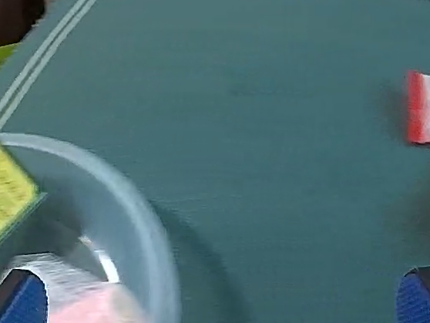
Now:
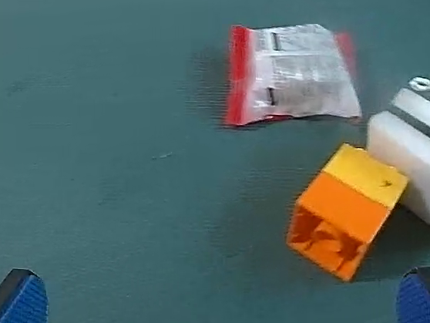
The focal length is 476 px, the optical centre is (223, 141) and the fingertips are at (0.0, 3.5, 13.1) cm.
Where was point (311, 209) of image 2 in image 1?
out of view
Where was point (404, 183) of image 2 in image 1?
out of view
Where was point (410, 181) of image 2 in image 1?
out of view
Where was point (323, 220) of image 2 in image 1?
out of view
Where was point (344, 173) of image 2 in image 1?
out of view
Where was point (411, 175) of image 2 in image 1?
out of view
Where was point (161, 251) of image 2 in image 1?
[372, 222]
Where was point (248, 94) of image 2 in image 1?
[426, 121]
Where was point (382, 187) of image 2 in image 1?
out of view
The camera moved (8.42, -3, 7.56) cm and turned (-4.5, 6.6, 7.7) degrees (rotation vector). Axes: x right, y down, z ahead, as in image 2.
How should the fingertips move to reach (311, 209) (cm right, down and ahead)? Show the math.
In image 1: out of view, so can't triangulate
Depth by eye ≈ 17.0 cm
Right of the camera = (x - centre x) × depth / focal length = (311 - 223) × 17.0 / 476 = 3.1 cm
Down from the camera = (y - centre y) × depth / focal length = (209 - 141) × 17.0 / 476 = 2.4 cm
From the fingertips = (right, down, depth) - fingertips = (3.1, 2.4, 17.0) - (0.0, 3.5, 13.1) = (3.1, -1.1, 3.9) cm
Is that point where the fingertips would close? no
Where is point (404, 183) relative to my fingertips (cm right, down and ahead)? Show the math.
In image 1: out of view, so can't triangulate
Depth by eye ≈ 17.7 cm
Right of the camera ≈ 7.1 cm
Down from the camera ≈ 1.7 cm
From the fingertips = (right, down, depth) - fingertips = (7.1, 1.7, 17.7) - (0.0, 3.5, 13.1) = (7.1, -1.8, 4.6) cm
Is that point where the fingertips would close? no
